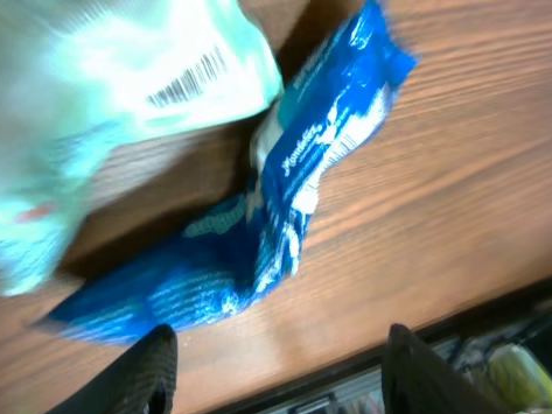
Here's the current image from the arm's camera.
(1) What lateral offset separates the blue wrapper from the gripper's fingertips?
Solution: 24 mm left
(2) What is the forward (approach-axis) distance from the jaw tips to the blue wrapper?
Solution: 50 mm
